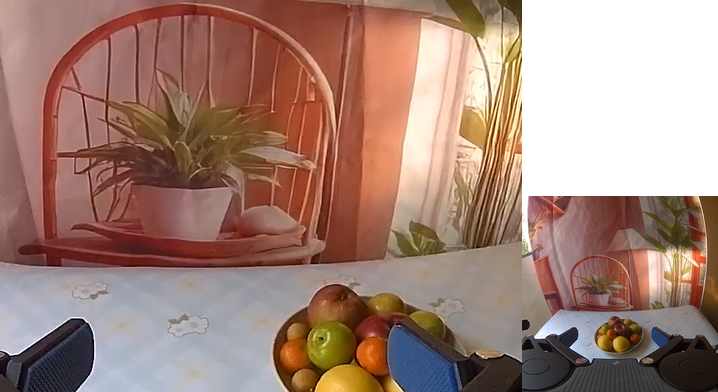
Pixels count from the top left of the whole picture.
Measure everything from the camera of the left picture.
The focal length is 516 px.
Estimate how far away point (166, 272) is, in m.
0.640
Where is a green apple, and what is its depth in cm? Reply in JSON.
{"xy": [332, 345], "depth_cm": 43.1}
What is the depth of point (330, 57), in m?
0.654
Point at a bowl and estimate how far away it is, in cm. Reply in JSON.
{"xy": [292, 384], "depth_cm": 43.7}
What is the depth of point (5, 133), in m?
0.654
